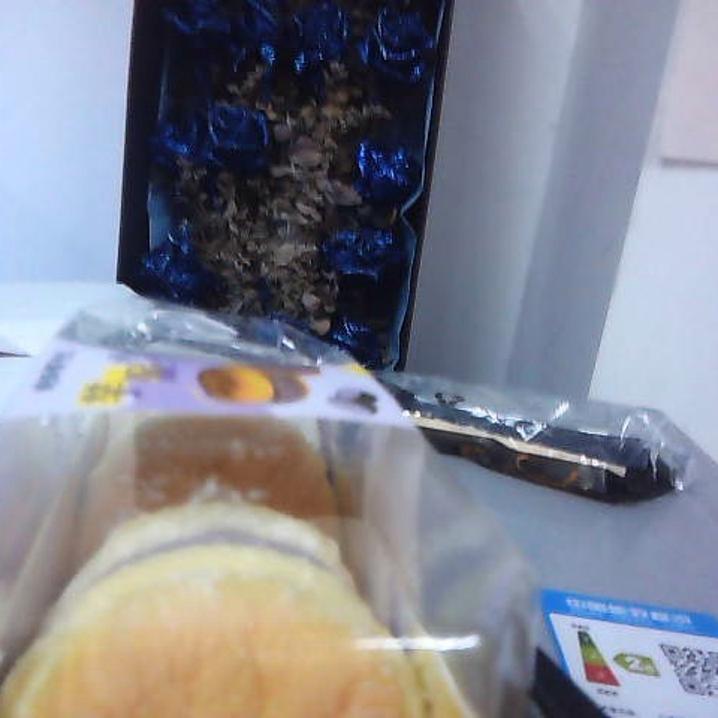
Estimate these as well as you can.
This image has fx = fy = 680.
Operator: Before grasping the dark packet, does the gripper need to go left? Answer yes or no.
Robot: no
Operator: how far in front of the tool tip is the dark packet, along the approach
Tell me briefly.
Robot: About 126 mm along the axis.
